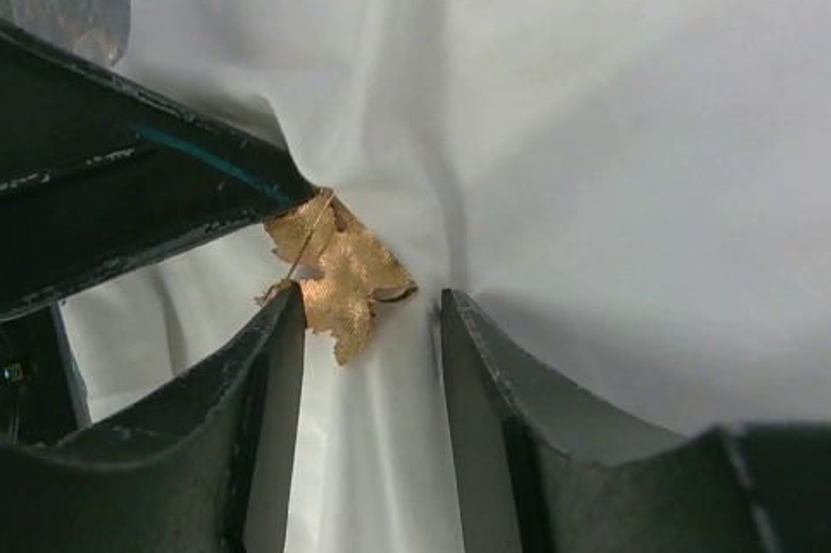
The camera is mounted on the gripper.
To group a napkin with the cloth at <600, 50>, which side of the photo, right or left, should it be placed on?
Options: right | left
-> right
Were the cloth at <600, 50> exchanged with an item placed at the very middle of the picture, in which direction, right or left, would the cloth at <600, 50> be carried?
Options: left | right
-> left
